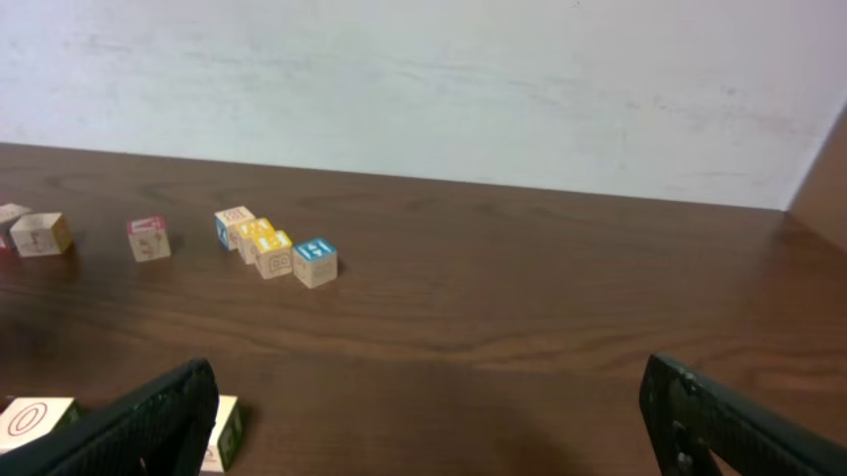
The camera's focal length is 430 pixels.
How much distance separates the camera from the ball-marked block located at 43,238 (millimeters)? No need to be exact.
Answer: 381 mm
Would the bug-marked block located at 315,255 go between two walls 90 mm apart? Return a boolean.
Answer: true
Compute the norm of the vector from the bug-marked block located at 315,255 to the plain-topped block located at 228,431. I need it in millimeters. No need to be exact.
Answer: 167 mm
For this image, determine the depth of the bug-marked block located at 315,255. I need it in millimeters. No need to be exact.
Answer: 377 mm
